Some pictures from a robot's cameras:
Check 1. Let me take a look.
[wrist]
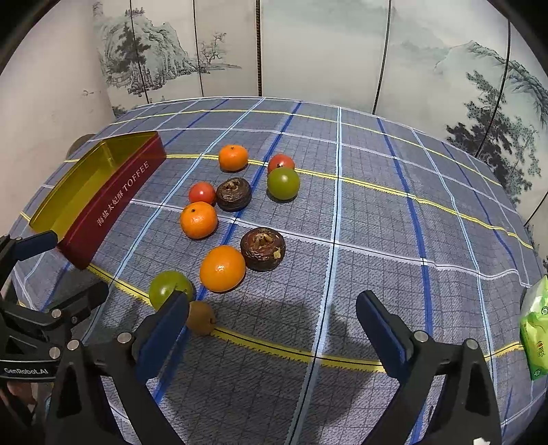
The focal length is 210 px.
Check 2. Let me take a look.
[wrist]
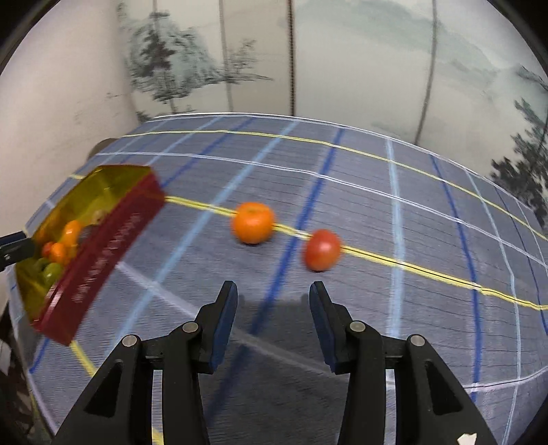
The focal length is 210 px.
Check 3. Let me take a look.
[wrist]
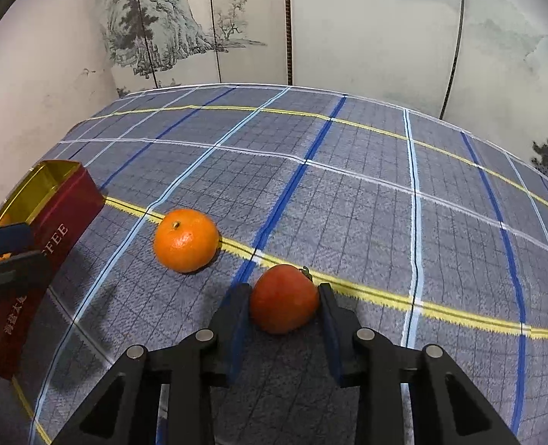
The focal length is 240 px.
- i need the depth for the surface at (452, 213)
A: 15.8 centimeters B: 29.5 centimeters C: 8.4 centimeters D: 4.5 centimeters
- A
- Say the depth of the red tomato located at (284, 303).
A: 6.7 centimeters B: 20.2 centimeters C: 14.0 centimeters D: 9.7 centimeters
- D
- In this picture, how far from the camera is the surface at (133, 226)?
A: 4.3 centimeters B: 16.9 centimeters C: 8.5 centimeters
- B
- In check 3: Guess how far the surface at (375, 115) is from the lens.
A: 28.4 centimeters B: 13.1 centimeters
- A
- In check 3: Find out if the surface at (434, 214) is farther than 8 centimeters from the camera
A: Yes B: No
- A
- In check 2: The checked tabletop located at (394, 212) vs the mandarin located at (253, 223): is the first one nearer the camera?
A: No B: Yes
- A
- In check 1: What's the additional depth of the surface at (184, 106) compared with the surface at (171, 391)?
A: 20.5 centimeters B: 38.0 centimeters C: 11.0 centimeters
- B
